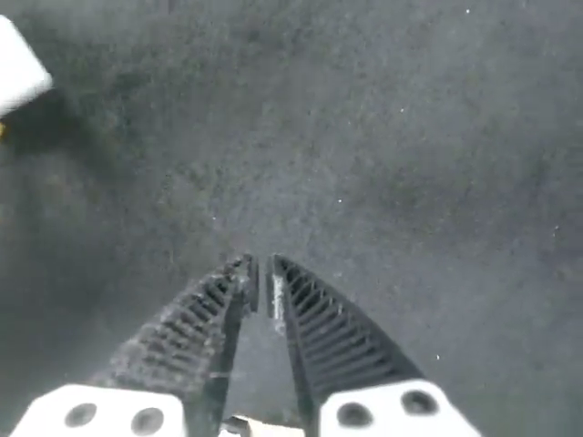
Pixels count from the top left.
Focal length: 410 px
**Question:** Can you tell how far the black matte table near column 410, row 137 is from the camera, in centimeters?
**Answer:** 17.3cm.

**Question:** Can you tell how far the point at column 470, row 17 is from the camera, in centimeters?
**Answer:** 16.0cm.

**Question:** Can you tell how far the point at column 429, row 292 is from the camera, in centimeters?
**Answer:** 19.3cm.

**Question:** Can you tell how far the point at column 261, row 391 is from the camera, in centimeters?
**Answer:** 21.0cm.

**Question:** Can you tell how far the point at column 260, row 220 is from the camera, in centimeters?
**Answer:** 18.5cm.

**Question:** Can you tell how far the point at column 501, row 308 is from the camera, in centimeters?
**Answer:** 19.4cm.

